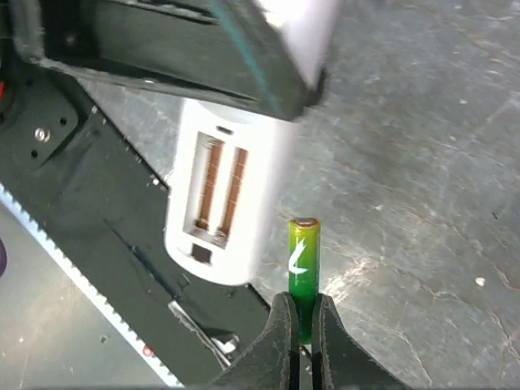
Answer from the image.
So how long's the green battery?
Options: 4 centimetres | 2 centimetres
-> 4 centimetres
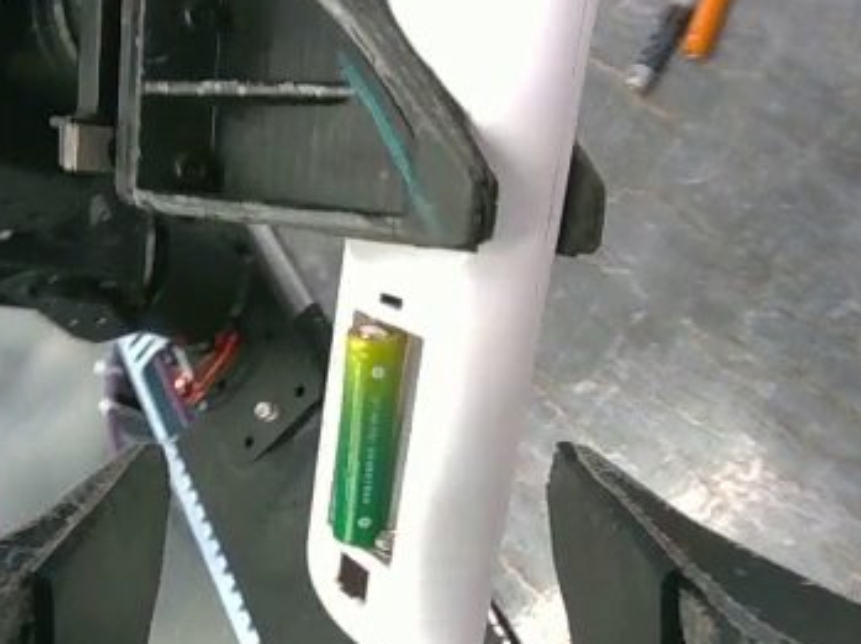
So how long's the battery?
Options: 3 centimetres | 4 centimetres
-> 4 centimetres
